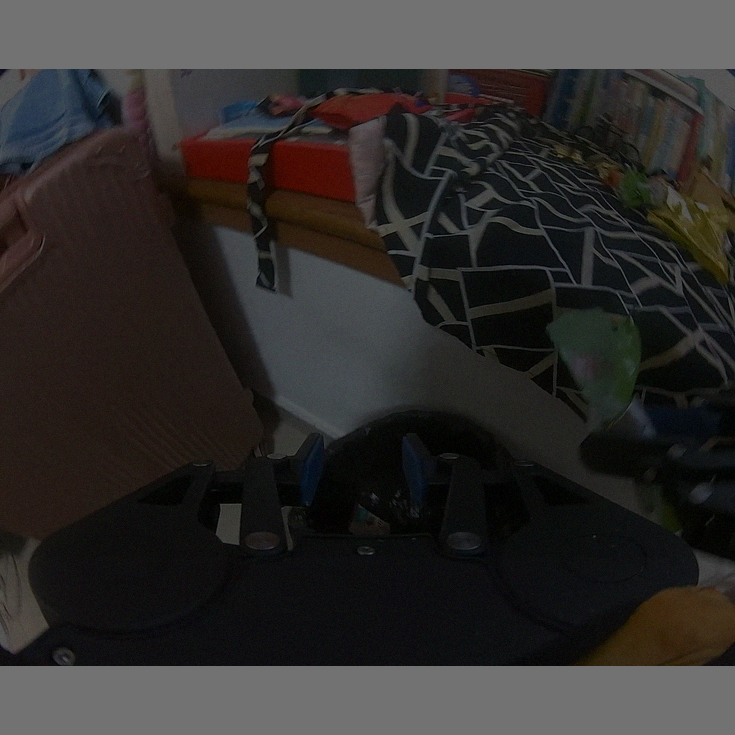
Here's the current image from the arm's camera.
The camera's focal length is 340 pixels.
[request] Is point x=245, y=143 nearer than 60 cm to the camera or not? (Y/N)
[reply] Y.
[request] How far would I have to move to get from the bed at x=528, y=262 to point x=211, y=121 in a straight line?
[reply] My estimate is 43.6 cm.
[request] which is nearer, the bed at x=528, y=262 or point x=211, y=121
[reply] It's the bed at x=528, y=262.
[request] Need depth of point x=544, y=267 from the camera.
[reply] Around 22.5 cm.
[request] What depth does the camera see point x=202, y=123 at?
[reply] Roughly 34.2 cm.
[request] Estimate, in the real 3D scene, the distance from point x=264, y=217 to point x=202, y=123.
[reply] 20.4 cm
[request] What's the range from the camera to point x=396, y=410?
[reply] Close to 54.5 cm.
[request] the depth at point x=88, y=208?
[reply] The depth is 23.5 cm.
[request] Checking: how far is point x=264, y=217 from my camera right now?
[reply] Roughly 32.5 cm from the viewpoint.
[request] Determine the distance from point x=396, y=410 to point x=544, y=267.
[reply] Roughly 36.3 cm.
